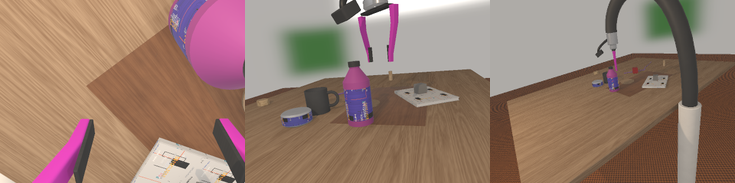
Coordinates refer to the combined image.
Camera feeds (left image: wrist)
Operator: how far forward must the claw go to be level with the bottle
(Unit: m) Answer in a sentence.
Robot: Ignoring sideways offset, the bottle is ahead of the fingertips along the gripper's axis by 0.017 m.
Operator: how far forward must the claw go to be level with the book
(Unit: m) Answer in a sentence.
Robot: Ignoring sideways offset, the book is ahead of the fingertips along the gripper's axis by 0.140 m.
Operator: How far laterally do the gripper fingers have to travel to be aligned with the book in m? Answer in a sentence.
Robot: To be in line with the book, the fingertips should slide 0.066 m right.
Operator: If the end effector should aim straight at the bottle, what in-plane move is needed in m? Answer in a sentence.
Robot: Before approaching the bottle, the arm must first move 0.045 m right and 0.044 m up.
